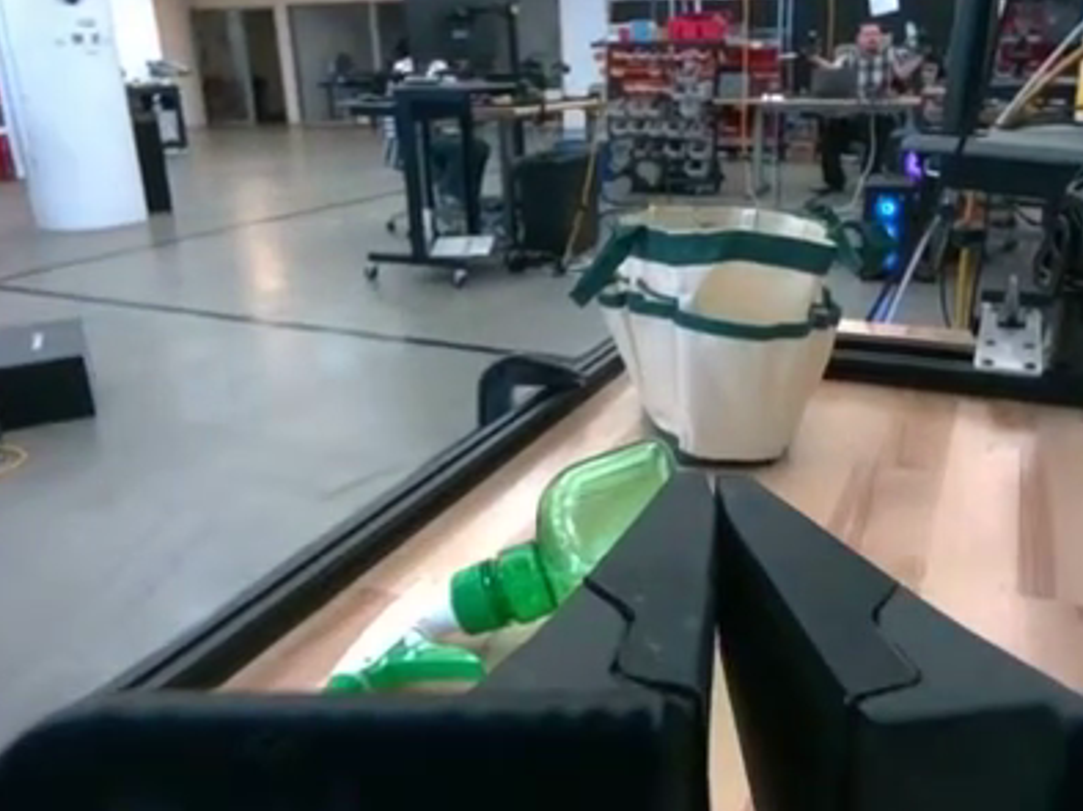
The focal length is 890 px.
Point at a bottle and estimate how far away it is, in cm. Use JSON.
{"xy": [509, 589], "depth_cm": 39.3}
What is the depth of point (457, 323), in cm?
383.5
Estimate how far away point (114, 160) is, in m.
5.604
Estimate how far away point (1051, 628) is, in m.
0.412
